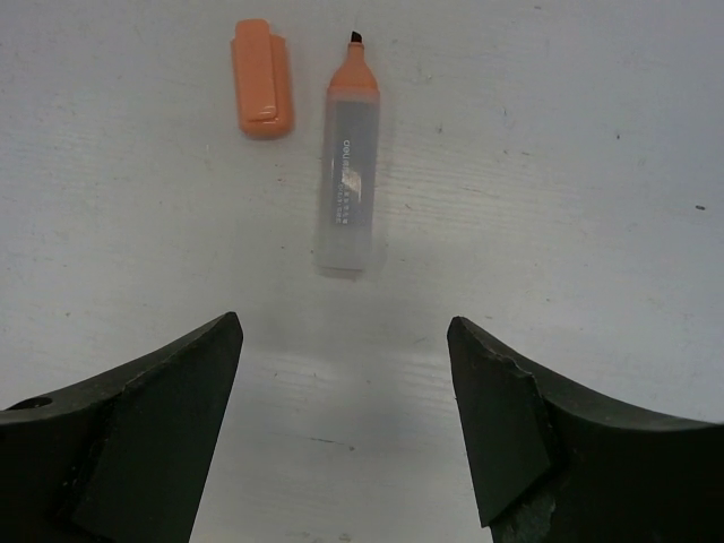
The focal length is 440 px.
Can you tell if pixel (309, 473) is more than 10 cm away from the camera?
[A] Yes
[B] No
-> A
Looking at this photo, what's the depth of the uncapped orange-tipped marker at (350, 170)?
[A] 28.5 cm
[B] 19.9 cm
[C] 14.0 cm
-> B
What's the depth of pixel (700, 345) in this frame?
[A] 82.4 cm
[B] 41.9 cm
[C] 161.8 cm
[D] 21.3 cm
-> D
What's the camera's distance to pixel (552, 167)?
[A] 58.5 cm
[B] 20.6 cm
[C] 12.2 cm
[D] 34.7 cm
-> B
Could you check if pixel (214, 283) is closer to the camera than 30 cm?
[A] Yes
[B] No
-> A
